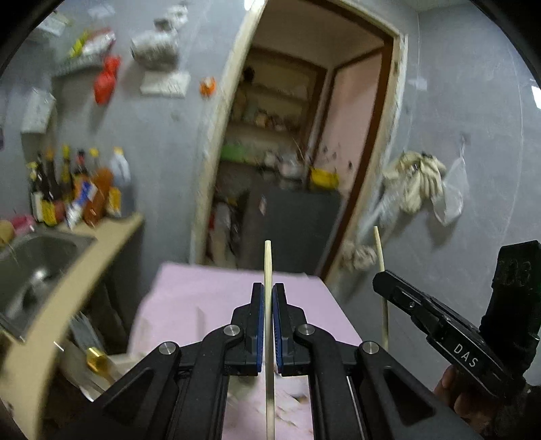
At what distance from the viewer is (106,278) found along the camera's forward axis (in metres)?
0.738

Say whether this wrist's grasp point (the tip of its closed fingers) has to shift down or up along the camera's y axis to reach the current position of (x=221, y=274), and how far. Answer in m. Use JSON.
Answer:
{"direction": "down", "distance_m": 0.064}

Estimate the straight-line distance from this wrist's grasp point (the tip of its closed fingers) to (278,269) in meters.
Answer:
1.313

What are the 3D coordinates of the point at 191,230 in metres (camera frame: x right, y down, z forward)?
(-0.301, -0.019, 0.794)

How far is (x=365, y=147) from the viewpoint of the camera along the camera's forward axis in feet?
2.900

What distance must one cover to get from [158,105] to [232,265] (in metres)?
1.528

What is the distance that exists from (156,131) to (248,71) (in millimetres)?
1538

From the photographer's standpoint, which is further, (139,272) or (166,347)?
(139,272)

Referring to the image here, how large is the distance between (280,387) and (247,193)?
61.32 inches

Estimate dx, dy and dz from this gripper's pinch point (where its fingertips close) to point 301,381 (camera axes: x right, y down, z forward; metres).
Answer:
(0.061, 0.222, 0.167)

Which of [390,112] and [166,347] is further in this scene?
[390,112]

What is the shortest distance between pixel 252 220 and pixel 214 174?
0.744m

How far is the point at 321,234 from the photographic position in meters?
1.377

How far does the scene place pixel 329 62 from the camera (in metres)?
1.473

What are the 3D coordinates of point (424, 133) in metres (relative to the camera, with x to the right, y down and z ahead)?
(0.707, -0.457, 0.649)

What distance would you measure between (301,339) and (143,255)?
2.935 ft

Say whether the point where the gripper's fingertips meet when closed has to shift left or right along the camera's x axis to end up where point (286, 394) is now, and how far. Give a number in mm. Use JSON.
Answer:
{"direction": "right", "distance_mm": 32}

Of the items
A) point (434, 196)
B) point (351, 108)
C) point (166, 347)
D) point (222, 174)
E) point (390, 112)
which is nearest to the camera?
point (166, 347)

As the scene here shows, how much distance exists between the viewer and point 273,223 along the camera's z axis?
1260 millimetres

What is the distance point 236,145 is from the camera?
1.757 meters

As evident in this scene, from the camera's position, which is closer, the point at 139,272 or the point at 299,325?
the point at 299,325

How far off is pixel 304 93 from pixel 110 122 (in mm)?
1821

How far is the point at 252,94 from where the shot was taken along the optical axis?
1.695 m

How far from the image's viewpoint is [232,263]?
1.918 metres

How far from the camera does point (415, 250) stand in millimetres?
710

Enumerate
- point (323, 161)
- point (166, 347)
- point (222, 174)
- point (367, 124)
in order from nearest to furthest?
point (166, 347) < point (367, 124) < point (323, 161) < point (222, 174)

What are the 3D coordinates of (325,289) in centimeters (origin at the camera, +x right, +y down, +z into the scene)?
(17.5, 16.1, 59.3)
